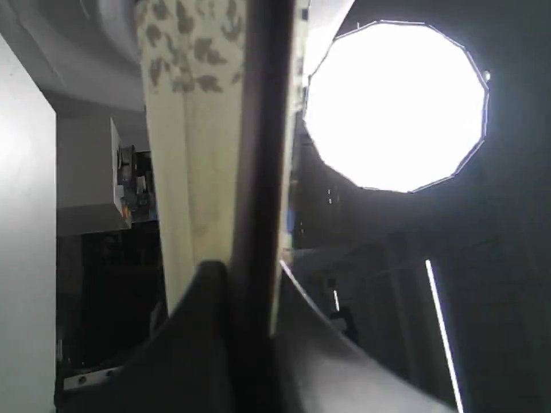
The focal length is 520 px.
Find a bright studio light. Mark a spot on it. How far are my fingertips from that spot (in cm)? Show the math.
Where the fingertips would meet: at (239, 301), depth ≈ 12.2 cm
Bright studio light: at (395, 112), depth ≈ 310.2 cm
Ahead = object depth - fingertip depth = 310.2 - 12.2 = 298.0 cm
Right of the fingertips ≈ 97.2 cm
Down from the fingertips ≈ -41.0 cm
Straight-line distance = √(ahead² + right² + down²) = √(298.0² + 97.2² + (-41.0)²) = 316.1 cm
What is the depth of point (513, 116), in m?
3.690
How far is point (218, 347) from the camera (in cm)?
8.0
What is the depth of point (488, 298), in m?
4.478
